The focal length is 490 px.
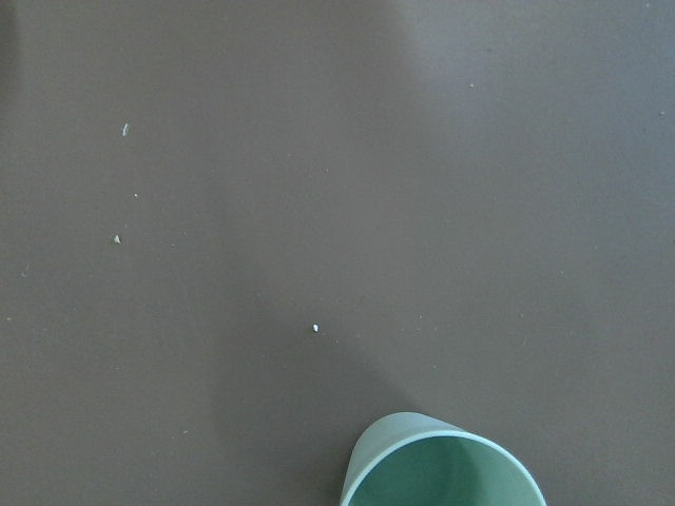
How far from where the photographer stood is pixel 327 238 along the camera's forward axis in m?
0.261

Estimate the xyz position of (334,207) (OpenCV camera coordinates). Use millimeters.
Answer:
(-2, -26, 263)

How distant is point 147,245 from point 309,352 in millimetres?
102

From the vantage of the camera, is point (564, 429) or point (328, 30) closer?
point (564, 429)

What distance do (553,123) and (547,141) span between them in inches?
0.43

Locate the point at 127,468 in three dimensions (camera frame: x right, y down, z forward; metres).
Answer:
(-0.106, 0.107, 0.245)

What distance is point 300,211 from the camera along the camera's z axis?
0.262 m

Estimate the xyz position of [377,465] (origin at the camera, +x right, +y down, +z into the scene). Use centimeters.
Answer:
(2.0, 10.6, 24.8)

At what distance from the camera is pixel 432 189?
26.5 centimetres

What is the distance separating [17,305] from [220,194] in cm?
11.9

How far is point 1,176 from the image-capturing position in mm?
260

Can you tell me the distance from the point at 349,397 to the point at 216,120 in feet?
0.537

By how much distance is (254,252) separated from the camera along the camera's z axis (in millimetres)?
259

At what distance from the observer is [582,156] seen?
0.885 ft

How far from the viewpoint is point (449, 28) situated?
276mm

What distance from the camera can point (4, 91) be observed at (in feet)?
0.870

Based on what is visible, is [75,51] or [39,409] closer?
[39,409]

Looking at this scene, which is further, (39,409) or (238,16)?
(238,16)

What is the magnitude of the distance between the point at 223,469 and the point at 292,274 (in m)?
0.104

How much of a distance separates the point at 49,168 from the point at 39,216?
26 mm

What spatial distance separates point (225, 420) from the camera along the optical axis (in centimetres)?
24.9
